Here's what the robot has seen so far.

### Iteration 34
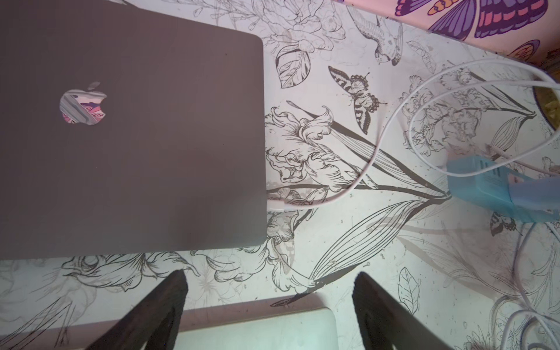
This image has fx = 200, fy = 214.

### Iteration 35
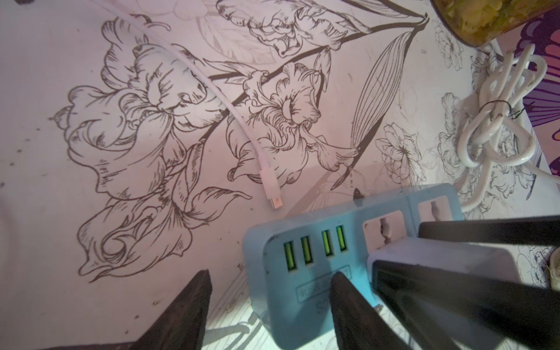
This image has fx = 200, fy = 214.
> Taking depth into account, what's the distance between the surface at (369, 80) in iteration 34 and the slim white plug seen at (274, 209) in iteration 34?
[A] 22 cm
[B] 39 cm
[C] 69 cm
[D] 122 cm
[A] 22 cm
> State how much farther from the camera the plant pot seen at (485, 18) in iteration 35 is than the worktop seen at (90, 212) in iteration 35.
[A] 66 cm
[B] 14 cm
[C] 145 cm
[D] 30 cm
[B] 14 cm
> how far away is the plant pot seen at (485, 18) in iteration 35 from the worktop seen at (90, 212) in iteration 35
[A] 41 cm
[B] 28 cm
[A] 41 cm
